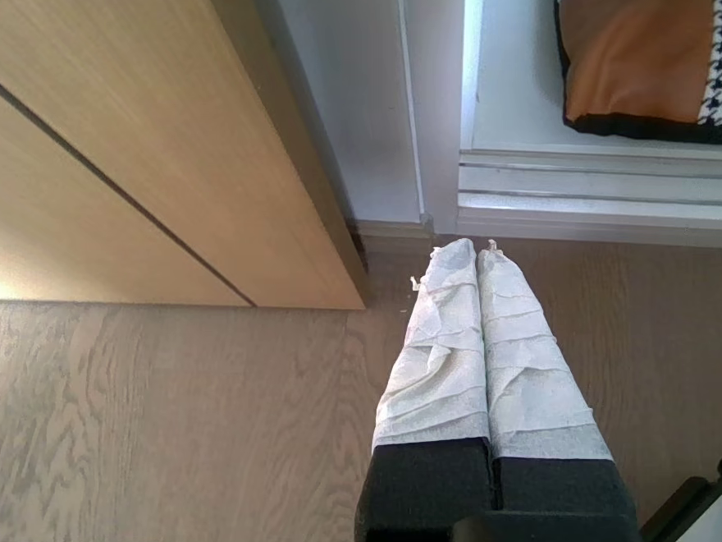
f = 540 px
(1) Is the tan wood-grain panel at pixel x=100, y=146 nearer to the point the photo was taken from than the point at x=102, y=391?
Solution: yes
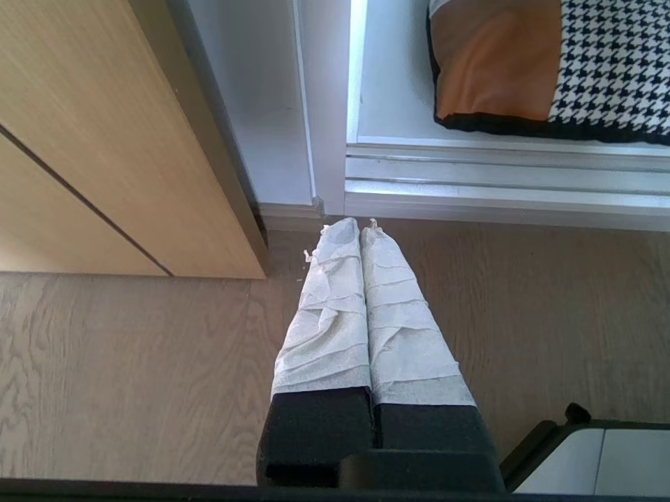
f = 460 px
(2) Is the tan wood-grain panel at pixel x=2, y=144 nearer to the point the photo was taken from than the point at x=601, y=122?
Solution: yes
